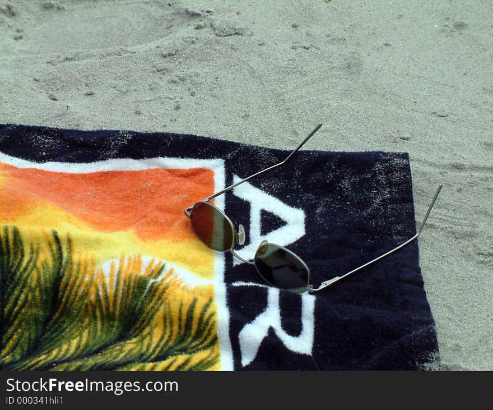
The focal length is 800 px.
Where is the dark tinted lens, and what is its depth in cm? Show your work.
Location: (281, 268)
Endpoints: (257, 250), (306, 285)
Apparent span = √((306 − 257)² + (285 − 250)²) = 60 px
Real span ≈ 5.0 cm
Distance from the camera = focal length × real span / apparent span = 800 × 5.0 / 60 = 66.7 cm
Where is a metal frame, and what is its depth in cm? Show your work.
Location: (308, 285)
Endpoints: (185, 209), (415, 238)
Apparent span = √((415 − 185)² + (238 − 209)²) = 232 px
Real span ≈ 19.7 cm
Distance from the camera = focal length × real span / apparent span = 800 × 19.7 / 232 = 67.9 cm
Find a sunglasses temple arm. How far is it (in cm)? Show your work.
Location: (259, 172)
Endpoints: (187, 213), (320, 126)
Apparent span = √((320 − 187)² + (213 − 126)²) = 159 px
Real span ≈ 14.2 cm
Distance from the camera = focal length × real span / apparent span = 800 × 14.2 / 159 = 71.4 cm
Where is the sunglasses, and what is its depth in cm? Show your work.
Location: (268, 252)
Endpoints: (191, 227), (415, 238)
Apparent span = √((415 − 191)² + (238 − 227)²) = 224 px
Real span ≈ 19.0 cm
Distance from the camera = focal length × real span / apparent span = 800 × 19.0 / 224 = 67.9 cm
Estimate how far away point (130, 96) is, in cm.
84.2
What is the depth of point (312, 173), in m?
0.746
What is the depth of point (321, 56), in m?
0.883
